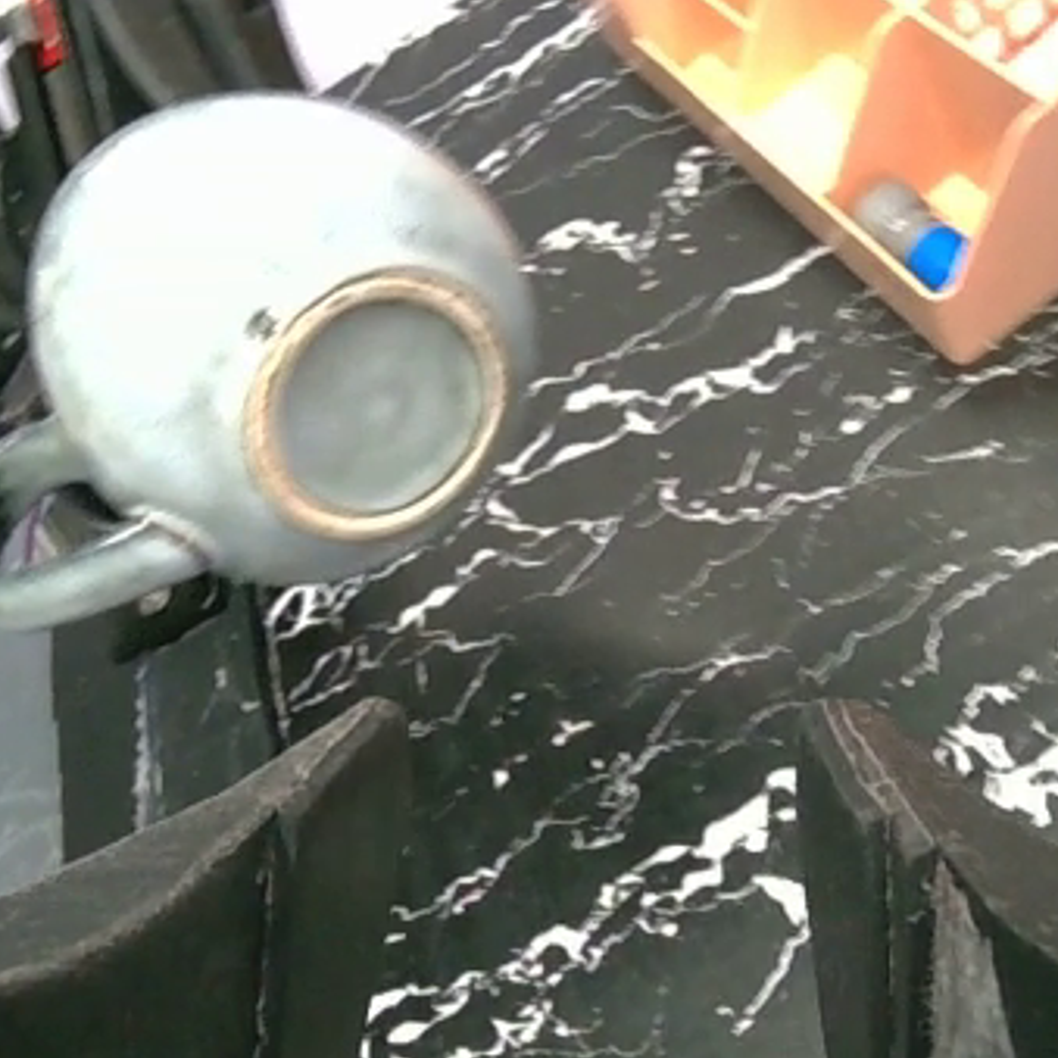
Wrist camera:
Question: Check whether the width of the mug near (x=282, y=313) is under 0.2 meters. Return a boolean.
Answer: true

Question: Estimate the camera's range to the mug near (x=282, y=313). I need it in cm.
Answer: In this image, the depth of the mug near (x=282, y=313) is roughly 21.8 centimeters.

